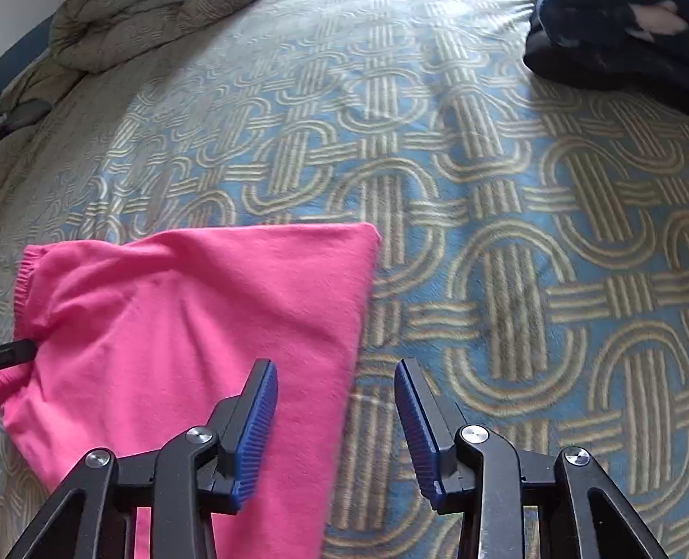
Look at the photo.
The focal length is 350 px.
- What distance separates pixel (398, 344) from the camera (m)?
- 0.144 m
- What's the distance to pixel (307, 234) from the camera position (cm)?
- 17.3 cm
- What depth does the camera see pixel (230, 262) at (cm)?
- 16.8 cm
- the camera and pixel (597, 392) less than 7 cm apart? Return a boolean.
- false
